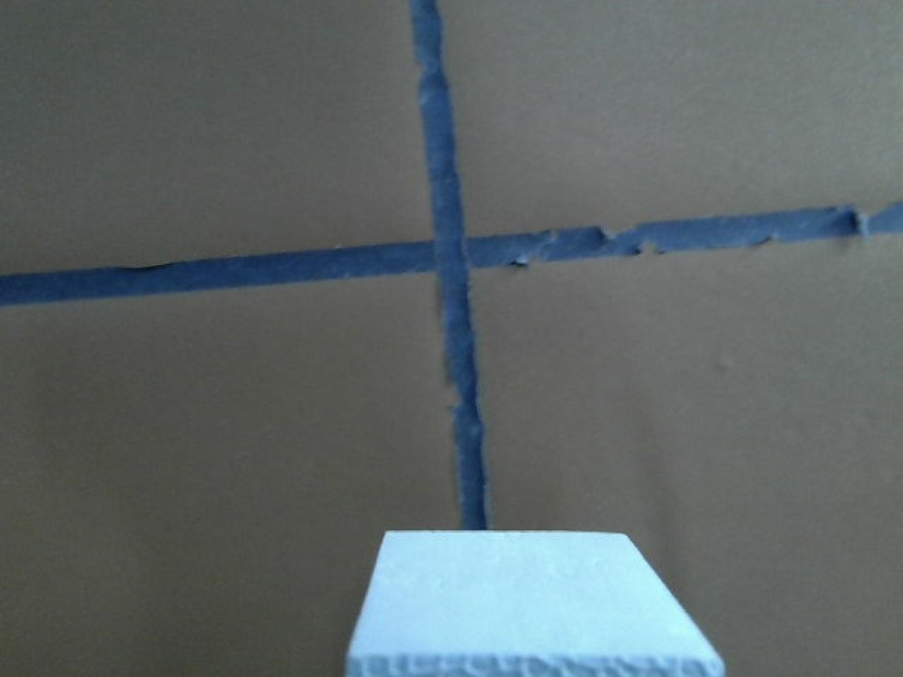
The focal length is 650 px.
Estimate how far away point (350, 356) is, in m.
0.20
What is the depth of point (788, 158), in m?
0.21
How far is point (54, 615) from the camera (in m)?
0.20
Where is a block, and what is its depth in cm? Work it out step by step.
Pixel: (462, 602)
Edge pixels: (364, 604), (677, 604)
Size in the image = 677 − 364 = 313 px
Real size ≈ 5.3 cm
Distance from the camera = focal length × real size ÷ size in the image = 650 × 5.3 ÷ 313 = 11.0 cm
